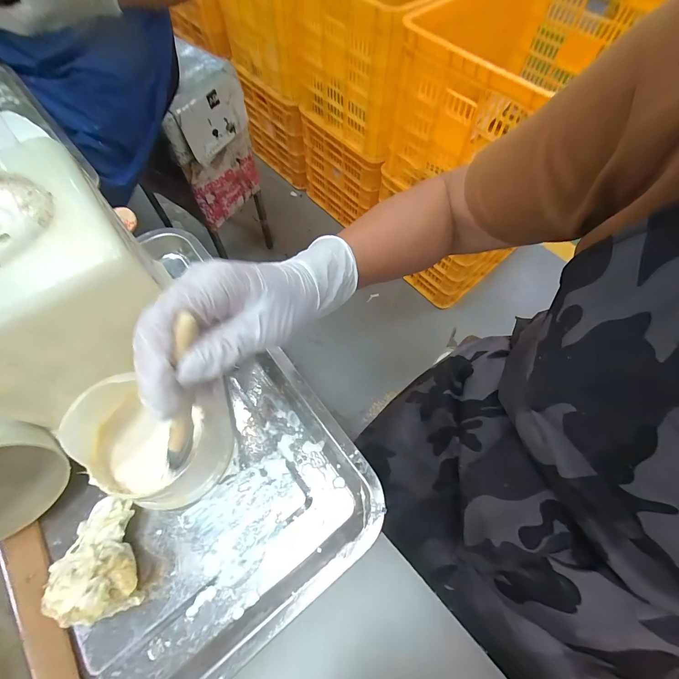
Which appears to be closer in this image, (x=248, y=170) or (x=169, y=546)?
(x=169, y=546)

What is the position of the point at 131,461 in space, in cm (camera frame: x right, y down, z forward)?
(-16.0, 9.3, 25.4)

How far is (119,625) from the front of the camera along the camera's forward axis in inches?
9.51

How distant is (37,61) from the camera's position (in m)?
0.581

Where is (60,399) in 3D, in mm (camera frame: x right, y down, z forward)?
(-199, 43, 236)

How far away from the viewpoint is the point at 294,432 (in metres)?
0.303

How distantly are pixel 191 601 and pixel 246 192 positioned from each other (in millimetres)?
1087

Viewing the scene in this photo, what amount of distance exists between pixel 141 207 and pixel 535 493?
4.672 ft

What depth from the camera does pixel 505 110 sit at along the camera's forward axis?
2.083ft

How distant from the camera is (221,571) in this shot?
255 mm

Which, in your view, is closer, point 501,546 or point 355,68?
point 501,546

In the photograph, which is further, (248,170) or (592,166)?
(248,170)

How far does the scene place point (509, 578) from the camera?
0.310 m

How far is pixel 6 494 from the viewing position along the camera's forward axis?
26.0 centimetres

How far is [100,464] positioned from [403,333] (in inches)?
44.75

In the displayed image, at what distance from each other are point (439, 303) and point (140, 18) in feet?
3.474

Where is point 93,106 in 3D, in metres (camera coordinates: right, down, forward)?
(-0.466, -0.442, 0.628)

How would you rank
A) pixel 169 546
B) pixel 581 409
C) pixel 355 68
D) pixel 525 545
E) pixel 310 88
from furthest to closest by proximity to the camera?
pixel 310 88 > pixel 355 68 > pixel 525 545 > pixel 169 546 > pixel 581 409

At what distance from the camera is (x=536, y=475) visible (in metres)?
0.317

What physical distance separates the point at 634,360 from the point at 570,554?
0.690 feet

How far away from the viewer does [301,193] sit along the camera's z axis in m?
1.569

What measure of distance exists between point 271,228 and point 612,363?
137.6 centimetres

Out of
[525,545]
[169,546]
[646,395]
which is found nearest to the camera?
[646,395]
